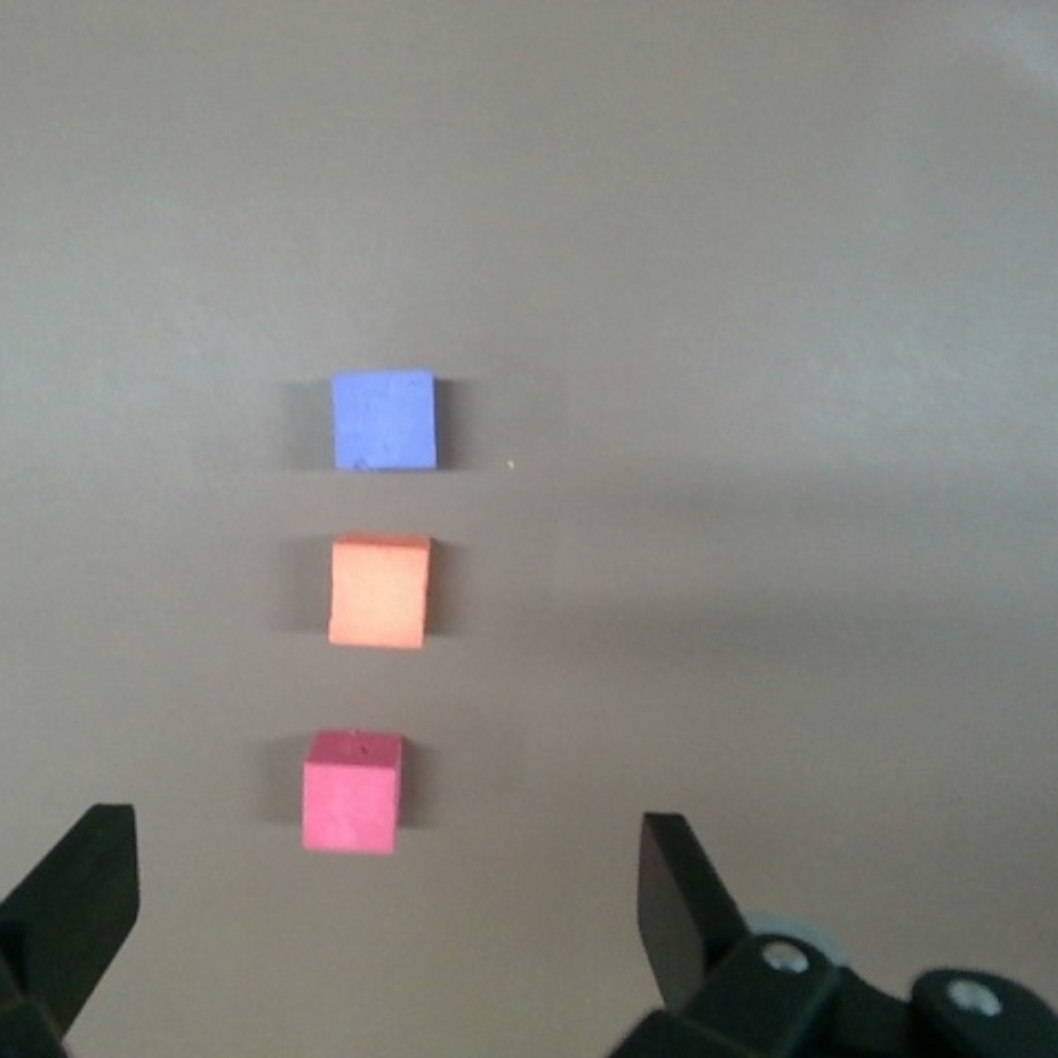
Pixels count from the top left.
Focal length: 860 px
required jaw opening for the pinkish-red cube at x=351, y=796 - 6 centimeters
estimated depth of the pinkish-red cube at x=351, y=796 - 55 centimeters
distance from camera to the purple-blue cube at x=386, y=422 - 52 centimeters
